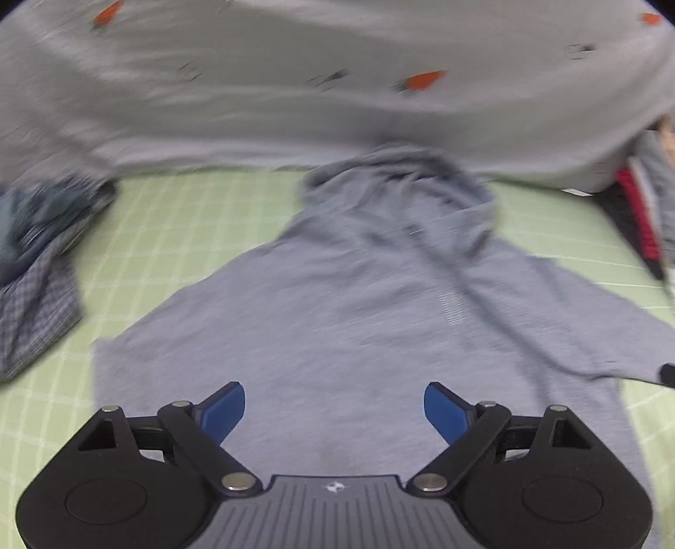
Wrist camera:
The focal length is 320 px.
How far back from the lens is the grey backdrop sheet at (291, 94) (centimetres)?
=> 41.9 centimetres
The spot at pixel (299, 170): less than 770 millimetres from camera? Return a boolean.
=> true
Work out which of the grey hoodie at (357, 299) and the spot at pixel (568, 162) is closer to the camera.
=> the grey hoodie at (357, 299)
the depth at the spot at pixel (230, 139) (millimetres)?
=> 472 millimetres
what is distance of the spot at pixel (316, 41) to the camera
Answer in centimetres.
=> 34.7 centimetres
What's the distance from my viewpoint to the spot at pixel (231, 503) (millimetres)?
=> 48 millimetres
